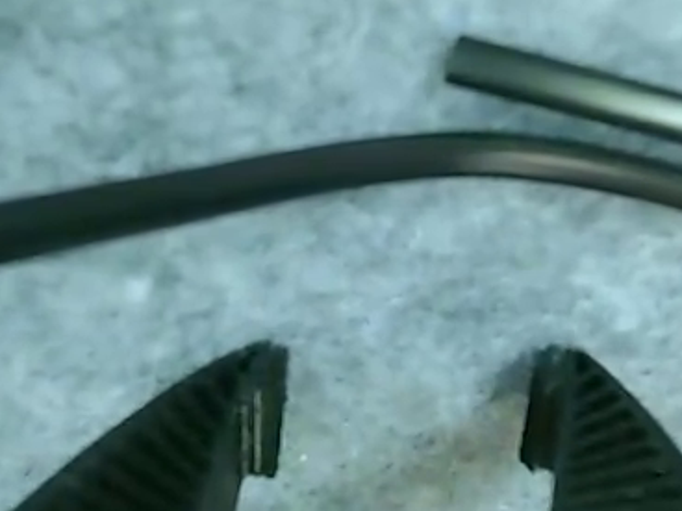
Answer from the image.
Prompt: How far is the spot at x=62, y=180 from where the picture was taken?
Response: That's 152 mm.

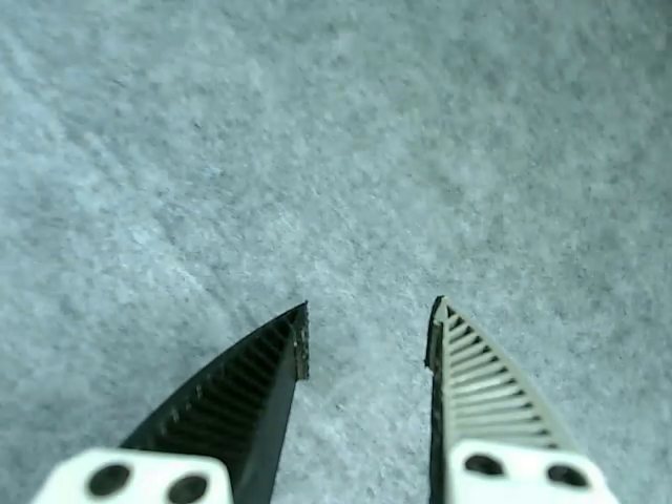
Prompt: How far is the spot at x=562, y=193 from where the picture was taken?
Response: That's 165 mm.

